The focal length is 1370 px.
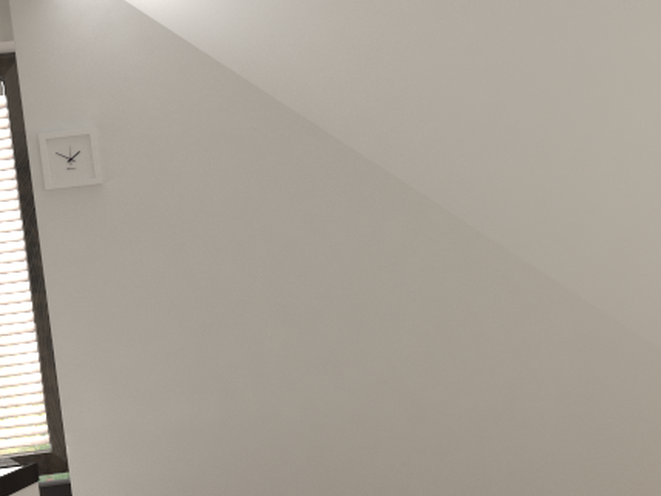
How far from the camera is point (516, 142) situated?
4.49m

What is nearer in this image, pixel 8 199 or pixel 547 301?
pixel 547 301

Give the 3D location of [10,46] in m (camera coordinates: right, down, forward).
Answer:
(-1.07, -0.66, 4.70)

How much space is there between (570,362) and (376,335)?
2.12ft

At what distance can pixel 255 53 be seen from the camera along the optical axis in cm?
451

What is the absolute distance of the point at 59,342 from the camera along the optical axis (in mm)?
4440

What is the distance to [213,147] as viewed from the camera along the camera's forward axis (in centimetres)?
448

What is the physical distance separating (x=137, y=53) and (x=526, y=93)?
1.26 meters

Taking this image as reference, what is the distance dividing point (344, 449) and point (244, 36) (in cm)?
138

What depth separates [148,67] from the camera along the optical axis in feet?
14.8

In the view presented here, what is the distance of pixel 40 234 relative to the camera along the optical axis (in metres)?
4.46

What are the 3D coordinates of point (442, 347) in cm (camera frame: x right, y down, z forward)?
(37, 32, 445)

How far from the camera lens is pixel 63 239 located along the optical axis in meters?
4.47

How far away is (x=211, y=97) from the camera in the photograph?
4.50 meters

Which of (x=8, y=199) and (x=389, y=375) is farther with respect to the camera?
(x=8, y=199)

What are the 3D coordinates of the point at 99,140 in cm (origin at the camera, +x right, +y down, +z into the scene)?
(-74, -34, 449)

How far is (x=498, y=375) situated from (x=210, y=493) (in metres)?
1.02

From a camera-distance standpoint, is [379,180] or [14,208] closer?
[379,180]

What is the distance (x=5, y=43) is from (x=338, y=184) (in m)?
1.20

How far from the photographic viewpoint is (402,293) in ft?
14.6

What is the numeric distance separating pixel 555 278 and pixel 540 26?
82 cm
